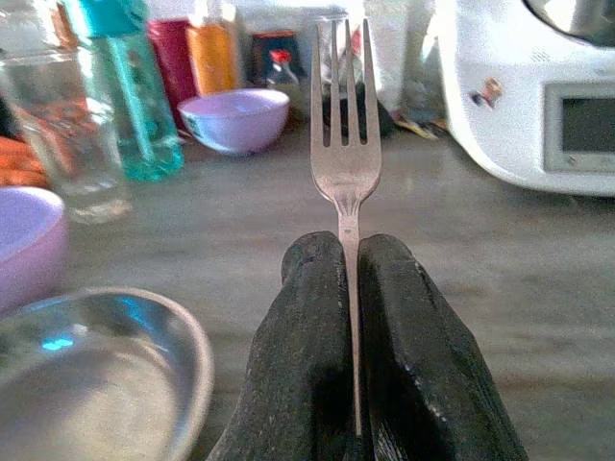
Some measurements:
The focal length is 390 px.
The range from the camera to pixel (166,377) is 7.6 inches.
Measured from the camera, the farther of pixel (129,27) and pixel (121,389) is pixel (129,27).
Comparing pixel (192,400) and pixel (220,59), the smaller distance from the camera belongs to pixel (192,400).
Measured point to point, pixel (220,59) and pixel (93,274) are 15.1 inches apart.
The estimated distance from pixel (129,27) to pixel (121,389) is 13.4 inches.
